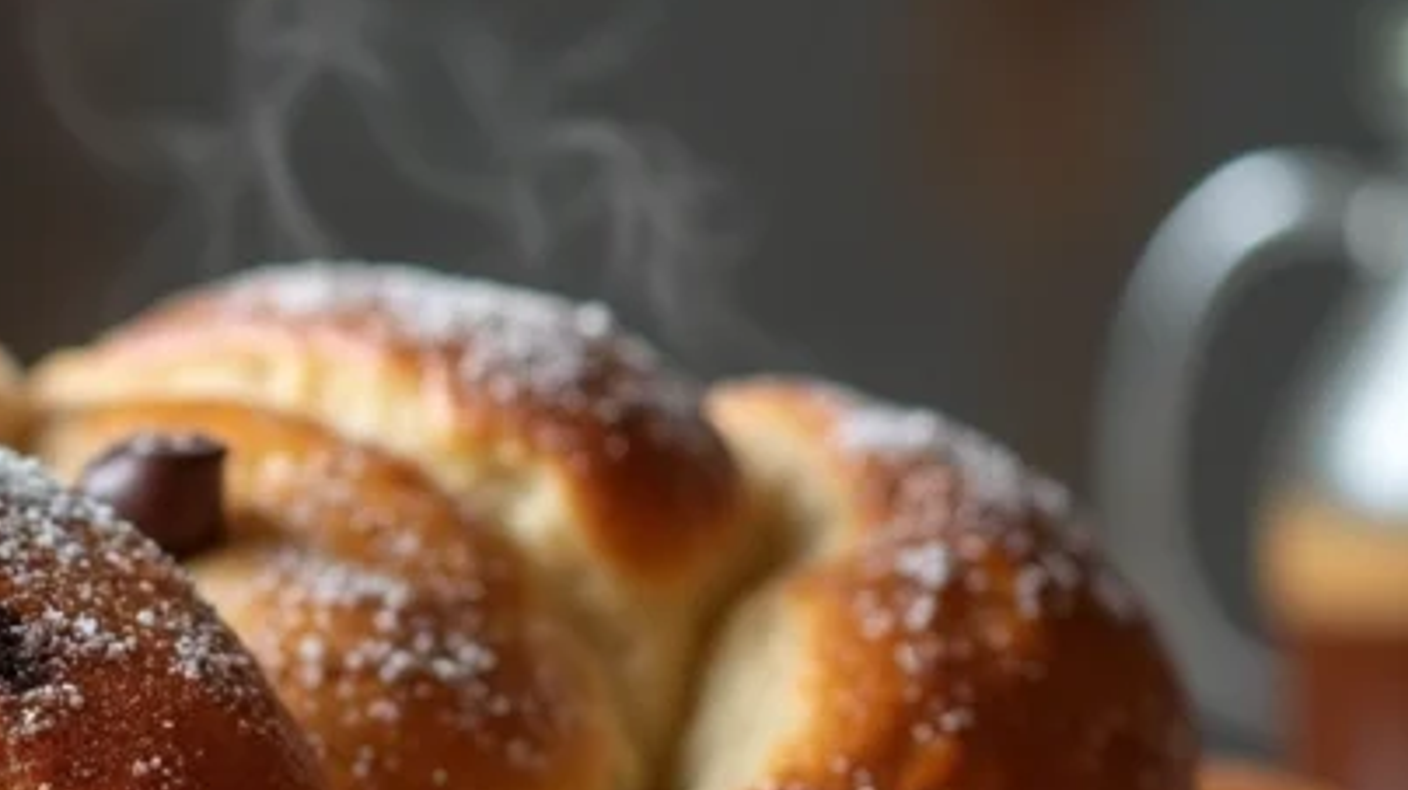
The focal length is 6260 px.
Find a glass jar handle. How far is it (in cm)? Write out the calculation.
Position in the image: (1175, 365)
Edge pixels: (1196, 700), (1259, 148)
Apparent size = √((1259 − 1196)² + (700 − 148)²) = 556 px
Actual size ≈ 8.1 cm
Depth = focal length × actual size ÷ apparent size = 6260 × 8.1 ÷ 556 = 91.2 cm
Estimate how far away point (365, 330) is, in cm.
55.4
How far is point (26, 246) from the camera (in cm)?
126.6
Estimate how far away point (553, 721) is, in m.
0.523
